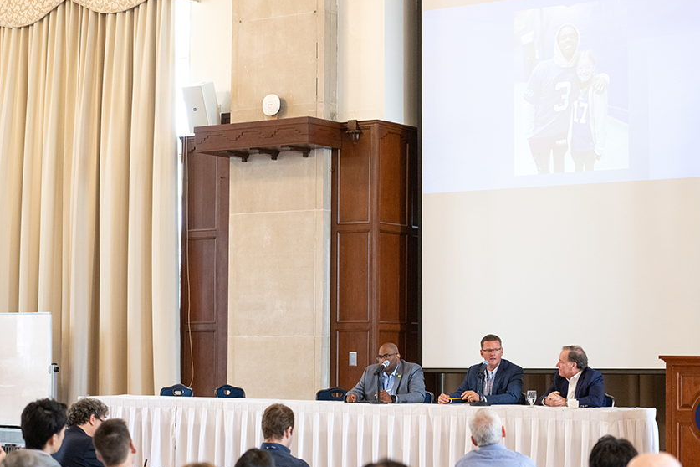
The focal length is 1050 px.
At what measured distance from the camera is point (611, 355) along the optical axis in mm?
9061

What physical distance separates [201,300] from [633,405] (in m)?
4.52

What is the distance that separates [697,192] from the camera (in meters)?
8.79

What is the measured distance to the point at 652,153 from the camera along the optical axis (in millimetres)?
9002

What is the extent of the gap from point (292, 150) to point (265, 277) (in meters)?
1.28

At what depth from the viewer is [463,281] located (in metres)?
9.92

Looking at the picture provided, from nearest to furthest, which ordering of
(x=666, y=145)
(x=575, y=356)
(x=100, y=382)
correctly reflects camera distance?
(x=575, y=356)
(x=666, y=145)
(x=100, y=382)

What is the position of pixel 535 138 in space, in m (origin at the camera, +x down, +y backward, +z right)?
(-0.86, -9.56, 1.69)

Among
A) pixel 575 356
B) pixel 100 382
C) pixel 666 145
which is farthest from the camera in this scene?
pixel 100 382

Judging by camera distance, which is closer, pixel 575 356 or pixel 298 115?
pixel 575 356

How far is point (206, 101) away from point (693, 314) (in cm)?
527

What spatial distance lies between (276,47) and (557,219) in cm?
324

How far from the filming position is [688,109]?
8863mm

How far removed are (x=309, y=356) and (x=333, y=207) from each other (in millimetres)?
1456

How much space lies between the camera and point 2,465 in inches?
132

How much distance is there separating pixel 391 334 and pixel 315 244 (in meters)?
1.13

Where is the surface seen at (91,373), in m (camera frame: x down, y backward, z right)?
(1.55, -11.61, -2.85)

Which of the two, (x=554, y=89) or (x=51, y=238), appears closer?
(x=554, y=89)

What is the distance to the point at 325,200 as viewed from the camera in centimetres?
1015

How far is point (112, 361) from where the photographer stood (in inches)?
442

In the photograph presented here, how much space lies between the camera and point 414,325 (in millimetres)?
10373

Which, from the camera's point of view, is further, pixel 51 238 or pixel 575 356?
pixel 51 238

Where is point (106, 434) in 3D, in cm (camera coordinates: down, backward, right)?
(79, -415, -96)
